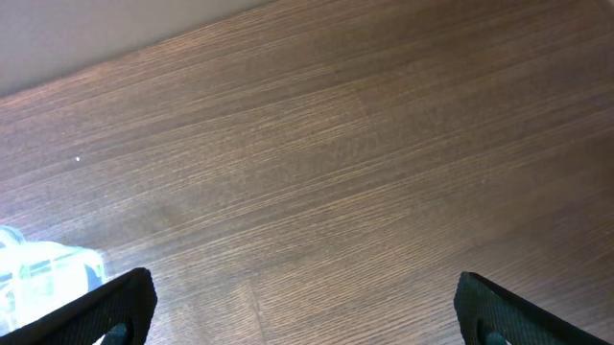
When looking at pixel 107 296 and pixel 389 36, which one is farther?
pixel 389 36

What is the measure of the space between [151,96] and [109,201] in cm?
12.1

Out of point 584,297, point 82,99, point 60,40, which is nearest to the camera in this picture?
point 584,297

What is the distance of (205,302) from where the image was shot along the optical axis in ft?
0.928

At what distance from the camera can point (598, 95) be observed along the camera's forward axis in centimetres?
33.0

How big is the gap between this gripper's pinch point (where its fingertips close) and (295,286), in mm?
203

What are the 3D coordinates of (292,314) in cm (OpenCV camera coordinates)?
(-1.1, 12.9, 27.8)

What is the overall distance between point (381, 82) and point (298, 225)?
179 millimetres

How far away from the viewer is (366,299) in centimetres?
28.0

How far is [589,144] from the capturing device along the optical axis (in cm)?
31.5

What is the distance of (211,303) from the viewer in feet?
0.927

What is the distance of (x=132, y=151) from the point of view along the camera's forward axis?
1.068ft

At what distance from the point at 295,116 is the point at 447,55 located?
0.611 ft

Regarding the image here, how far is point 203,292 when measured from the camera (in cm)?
28.5

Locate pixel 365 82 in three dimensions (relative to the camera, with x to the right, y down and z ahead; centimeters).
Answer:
(6.7, -9.7, 34.1)

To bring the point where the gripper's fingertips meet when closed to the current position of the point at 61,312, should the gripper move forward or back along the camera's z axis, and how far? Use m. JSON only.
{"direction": "back", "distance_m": 0.030}

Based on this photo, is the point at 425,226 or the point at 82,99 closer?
the point at 425,226

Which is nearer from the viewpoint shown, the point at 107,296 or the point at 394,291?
the point at 107,296

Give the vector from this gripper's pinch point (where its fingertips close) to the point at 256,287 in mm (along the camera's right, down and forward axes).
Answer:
(-43, 72, 190)

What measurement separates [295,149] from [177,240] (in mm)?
145

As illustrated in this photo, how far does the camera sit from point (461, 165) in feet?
1.025

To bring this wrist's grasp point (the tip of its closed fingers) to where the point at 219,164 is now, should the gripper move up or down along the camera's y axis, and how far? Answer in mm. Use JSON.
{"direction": "up", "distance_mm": 42}

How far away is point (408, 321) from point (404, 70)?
256 mm

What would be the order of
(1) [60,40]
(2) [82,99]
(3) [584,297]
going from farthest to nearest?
(2) [82,99] > (1) [60,40] > (3) [584,297]

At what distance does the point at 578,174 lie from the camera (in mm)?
307

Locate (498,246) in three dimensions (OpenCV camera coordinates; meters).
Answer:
(0.182, 0.071, 0.289)

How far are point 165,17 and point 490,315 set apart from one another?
0.393 m
